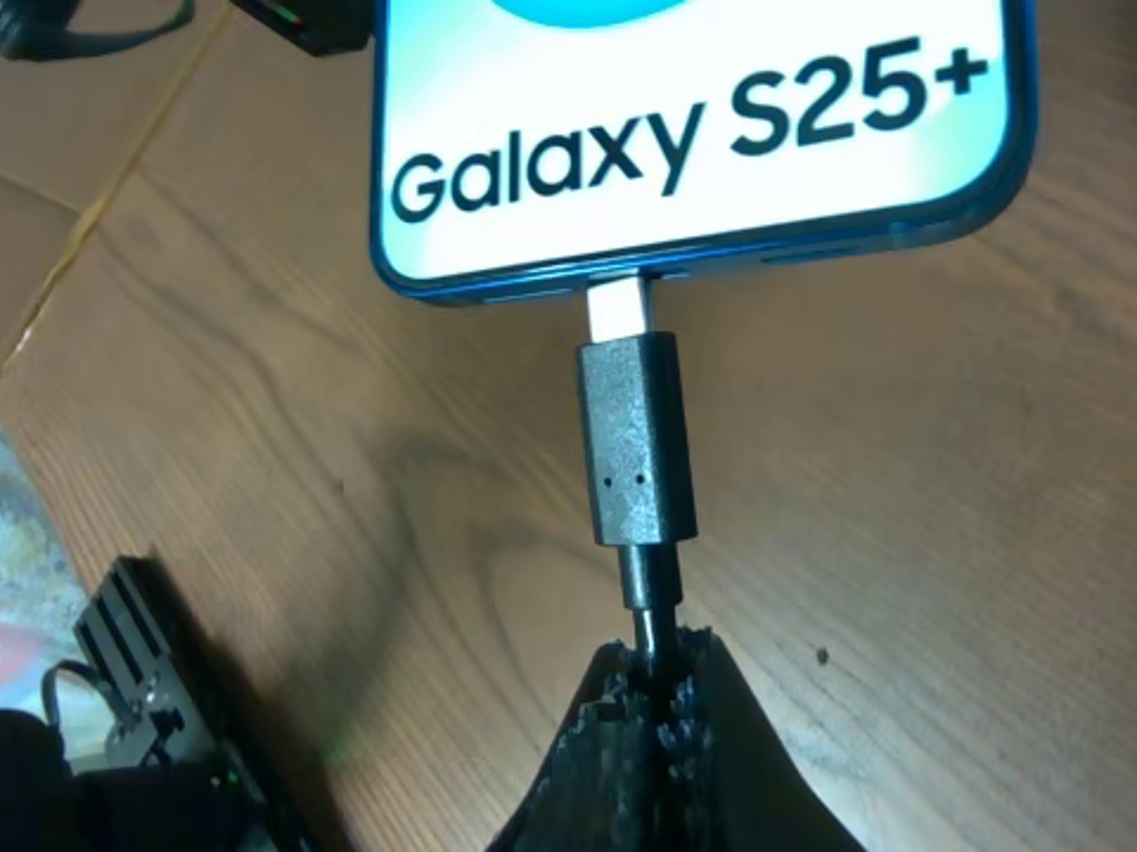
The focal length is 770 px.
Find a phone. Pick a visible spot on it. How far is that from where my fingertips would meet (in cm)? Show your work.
Where the fingertips would meet: pixel (637, 705), depth ≈ 9.5 cm
Phone: pixel (654, 138), depth ≈ 8.0 cm
Ahead = object depth − fingertip depth = 8.0 − 9.5 = -1.5 cm
Right of the fingertips ≈ 0.2 cm
Down from the fingertips ≈ -6.5 cm
Distance = √(ahead² + right² + down²) = √((-1.5)² + 0.2² + (-6.5)²) = 6.7 cm
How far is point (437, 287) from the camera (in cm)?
8.9
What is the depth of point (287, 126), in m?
0.591
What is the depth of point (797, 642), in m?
0.299
